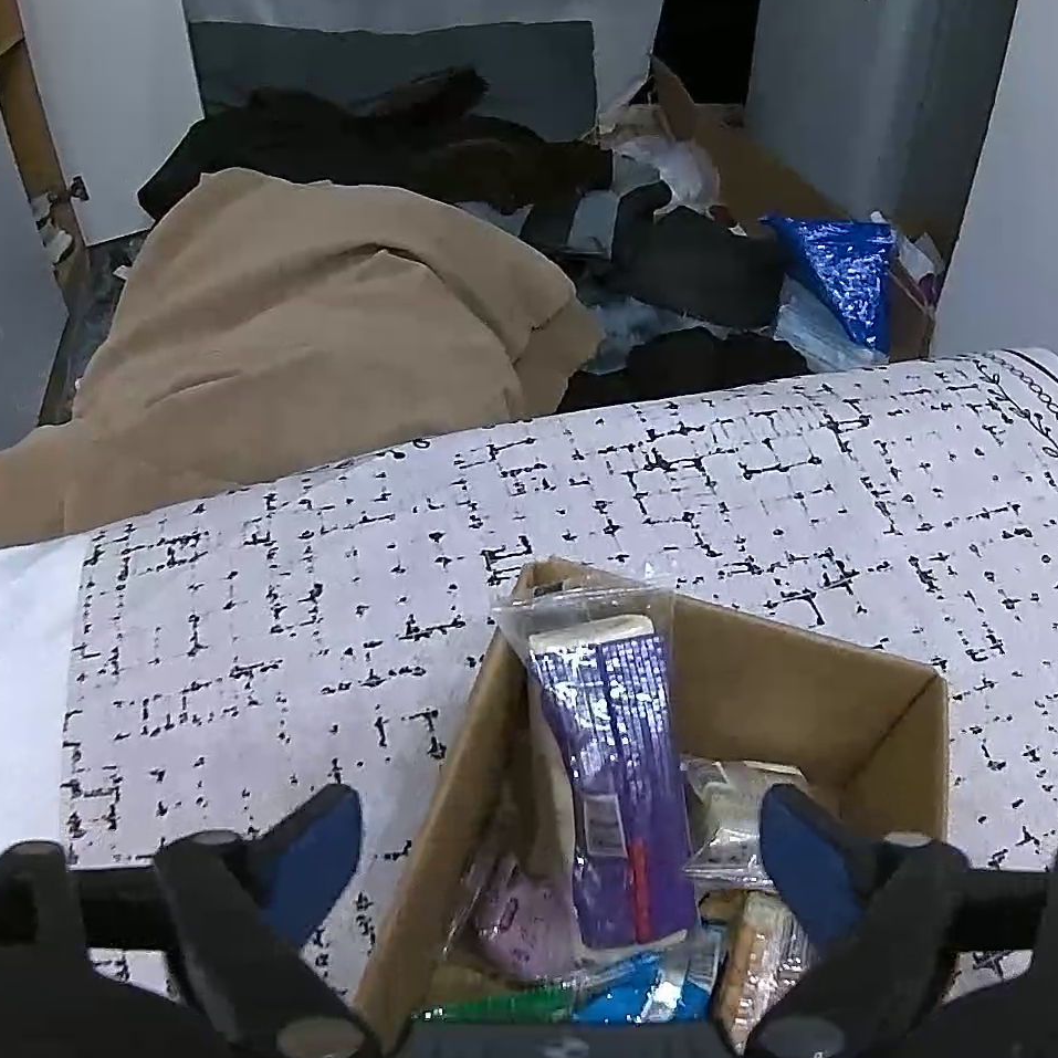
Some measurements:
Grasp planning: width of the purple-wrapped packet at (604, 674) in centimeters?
3.6
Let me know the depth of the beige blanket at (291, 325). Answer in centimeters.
62.3
